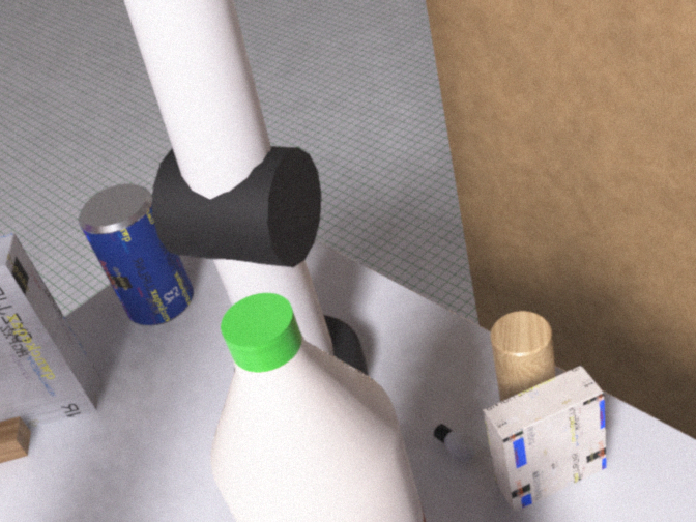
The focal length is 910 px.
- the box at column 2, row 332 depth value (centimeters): 71.4
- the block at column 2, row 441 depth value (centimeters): 75.2
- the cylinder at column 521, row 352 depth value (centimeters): 63.3
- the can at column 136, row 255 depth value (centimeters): 79.2
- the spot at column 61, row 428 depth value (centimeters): 77.9
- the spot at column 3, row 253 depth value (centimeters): 68.6
